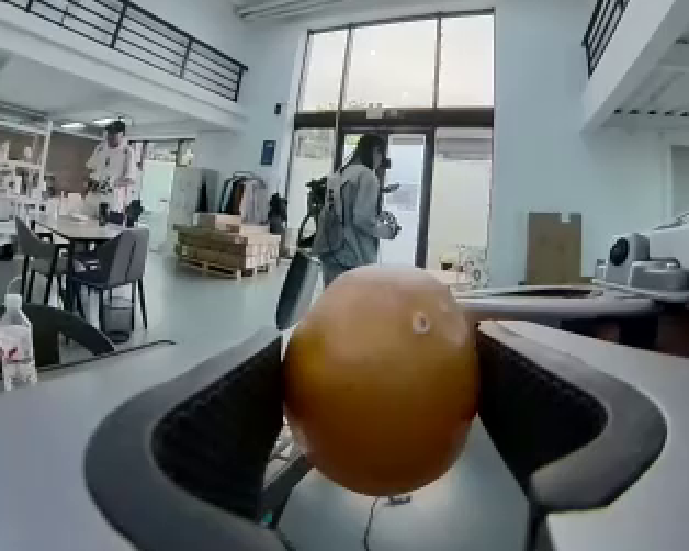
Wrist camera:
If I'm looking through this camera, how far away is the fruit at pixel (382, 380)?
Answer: 0.102 m
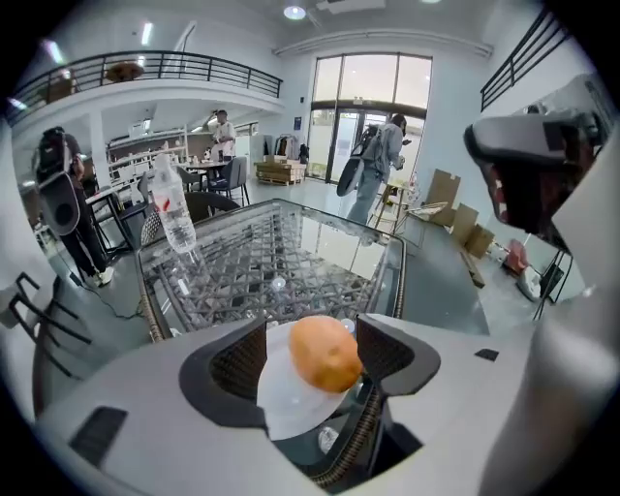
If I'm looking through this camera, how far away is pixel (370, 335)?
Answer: 0.071 m
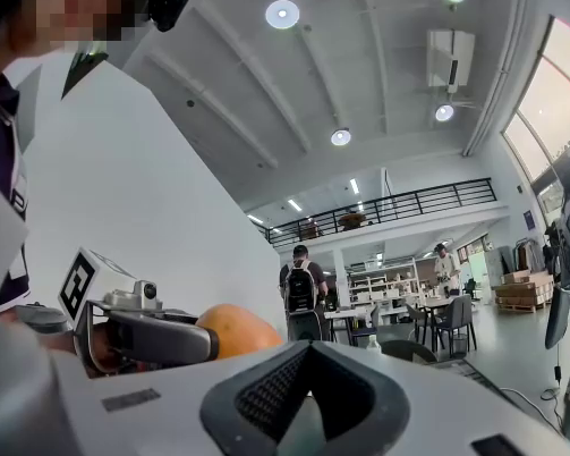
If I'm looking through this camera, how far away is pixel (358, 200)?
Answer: 5.915 m
